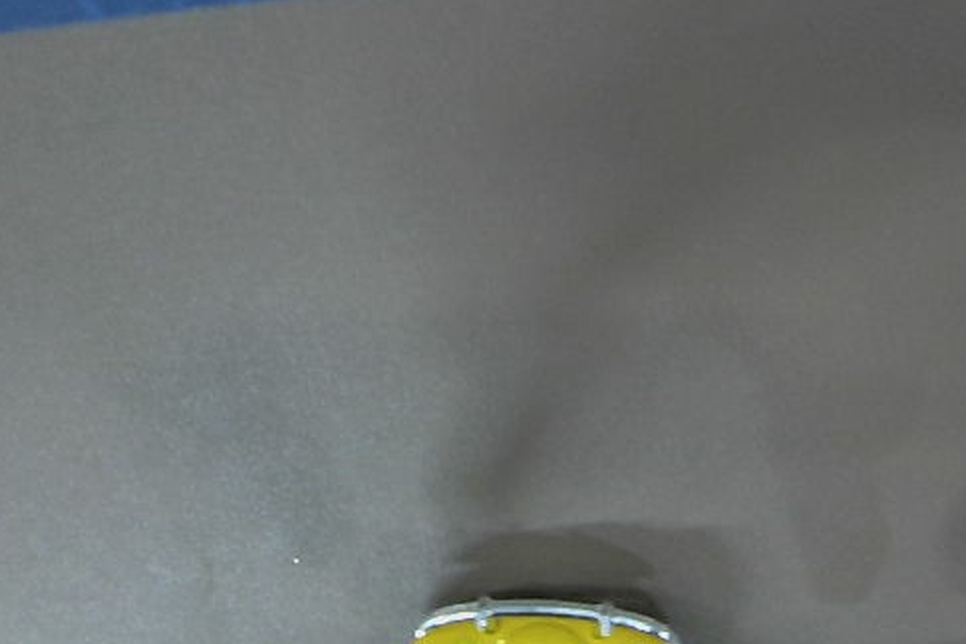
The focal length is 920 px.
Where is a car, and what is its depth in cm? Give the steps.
Position in the image: (487, 637)
Edge pixels: (414, 637), (676, 637)
Span in pixels = 676 - 414 = 262 px
True span ≈ 4.4 cm
Depth = focal length · true span / span in pixels = 920 · 4.4 / 262 = 15.5 cm
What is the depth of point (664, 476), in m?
0.150
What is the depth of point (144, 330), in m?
0.144
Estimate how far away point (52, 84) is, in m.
0.130
